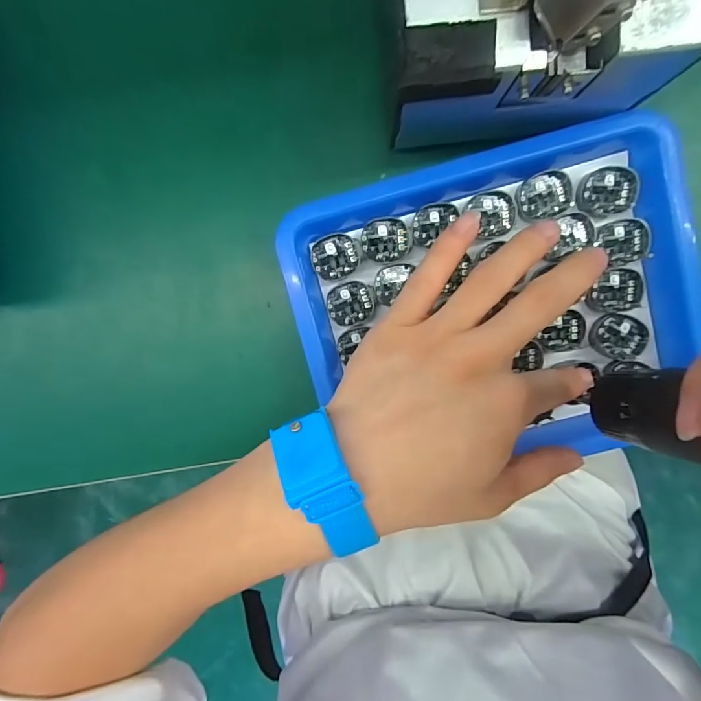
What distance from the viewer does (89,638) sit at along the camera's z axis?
200mm

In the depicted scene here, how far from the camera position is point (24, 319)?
0.850 ft

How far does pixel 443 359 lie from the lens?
0.185 metres

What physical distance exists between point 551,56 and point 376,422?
0.534 feet

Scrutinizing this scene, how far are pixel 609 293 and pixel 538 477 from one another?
114 millimetres

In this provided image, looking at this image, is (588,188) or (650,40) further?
(588,188)

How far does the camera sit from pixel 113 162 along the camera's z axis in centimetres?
26.5

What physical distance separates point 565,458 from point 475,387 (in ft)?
0.272

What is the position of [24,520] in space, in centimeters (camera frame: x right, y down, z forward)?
(-89.4, 47.0, 117.1)

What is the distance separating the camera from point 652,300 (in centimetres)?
24.5

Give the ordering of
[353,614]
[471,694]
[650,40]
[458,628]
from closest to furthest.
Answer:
1. [650,40]
2. [471,694]
3. [458,628]
4. [353,614]

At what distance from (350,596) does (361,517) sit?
0.668 feet

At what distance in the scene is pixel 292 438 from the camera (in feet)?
0.566

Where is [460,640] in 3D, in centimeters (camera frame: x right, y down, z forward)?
(6.8, 17.8, 25.1)

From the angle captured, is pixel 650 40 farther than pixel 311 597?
No

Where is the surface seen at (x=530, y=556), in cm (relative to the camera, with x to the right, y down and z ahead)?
(13.9, 15.9, 31.7)

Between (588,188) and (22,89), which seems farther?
(22,89)

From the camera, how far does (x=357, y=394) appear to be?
190 mm

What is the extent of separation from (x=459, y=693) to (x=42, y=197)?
1.214 ft

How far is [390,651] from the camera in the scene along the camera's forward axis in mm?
241

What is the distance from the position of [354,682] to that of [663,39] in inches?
13.50

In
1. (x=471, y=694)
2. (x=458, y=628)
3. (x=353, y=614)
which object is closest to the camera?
(x=471, y=694)

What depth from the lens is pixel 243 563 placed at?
188mm
